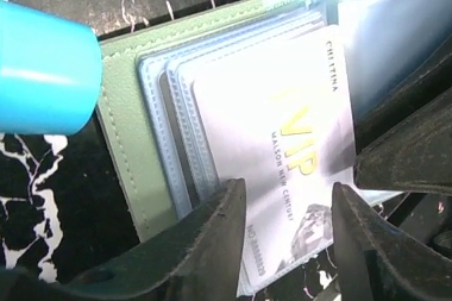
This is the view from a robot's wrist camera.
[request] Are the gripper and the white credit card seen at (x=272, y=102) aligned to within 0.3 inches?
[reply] No
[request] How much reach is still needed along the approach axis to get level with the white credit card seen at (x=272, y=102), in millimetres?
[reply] 22 millimetres
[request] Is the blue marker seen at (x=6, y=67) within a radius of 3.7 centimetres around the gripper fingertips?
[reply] No
